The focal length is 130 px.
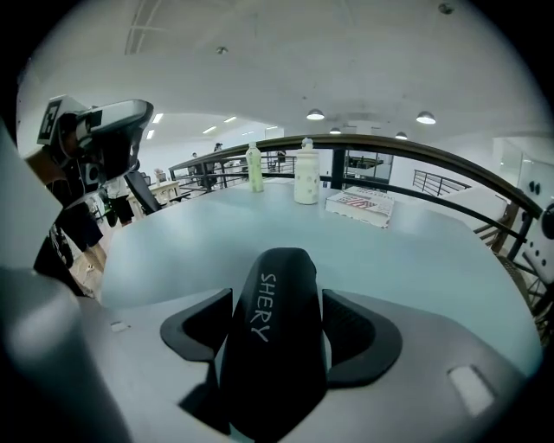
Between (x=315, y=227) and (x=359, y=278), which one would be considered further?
(x=315, y=227)

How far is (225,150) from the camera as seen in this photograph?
104.8cm

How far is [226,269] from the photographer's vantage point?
0.617 feet

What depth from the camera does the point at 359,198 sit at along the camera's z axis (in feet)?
1.137

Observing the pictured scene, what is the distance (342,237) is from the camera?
0.246m

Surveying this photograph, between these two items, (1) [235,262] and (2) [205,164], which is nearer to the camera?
(1) [235,262]

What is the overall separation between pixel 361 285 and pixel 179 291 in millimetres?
251

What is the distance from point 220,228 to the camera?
0.304 metres

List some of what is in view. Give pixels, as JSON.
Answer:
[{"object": "case", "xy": [275, 337]}]

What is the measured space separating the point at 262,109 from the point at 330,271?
495.8cm

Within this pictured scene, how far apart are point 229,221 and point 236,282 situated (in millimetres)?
200

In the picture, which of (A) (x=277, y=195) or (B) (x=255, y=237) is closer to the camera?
(B) (x=255, y=237)

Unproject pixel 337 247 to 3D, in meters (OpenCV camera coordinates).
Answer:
(0.111, 0.042, 0.222)

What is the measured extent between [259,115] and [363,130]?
4.323 m

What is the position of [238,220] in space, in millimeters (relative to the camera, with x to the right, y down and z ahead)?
(-99, -9, 340)

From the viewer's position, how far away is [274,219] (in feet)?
1.080

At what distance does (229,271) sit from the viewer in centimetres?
18.5

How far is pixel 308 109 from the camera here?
395.5 cm
